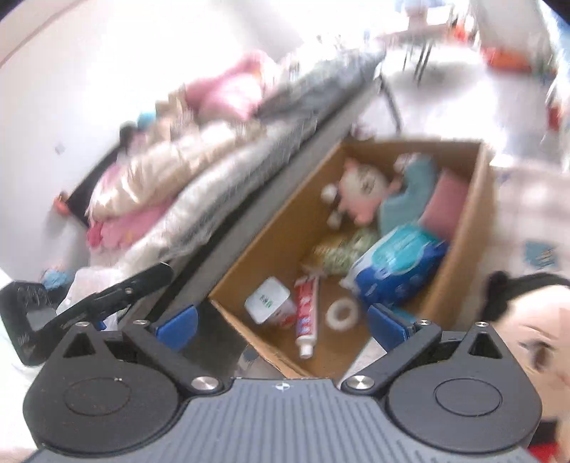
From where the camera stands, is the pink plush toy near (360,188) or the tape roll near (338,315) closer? the tape roll
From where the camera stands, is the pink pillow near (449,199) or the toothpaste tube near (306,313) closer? the pink pillow
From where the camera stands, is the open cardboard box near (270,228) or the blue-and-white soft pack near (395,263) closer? the blue-and-white soft pack
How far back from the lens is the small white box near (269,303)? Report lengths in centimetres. 37.8cm
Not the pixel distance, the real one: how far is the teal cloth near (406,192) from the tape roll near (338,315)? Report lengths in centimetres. 21.2cm
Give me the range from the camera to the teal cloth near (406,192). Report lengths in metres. 0.374m
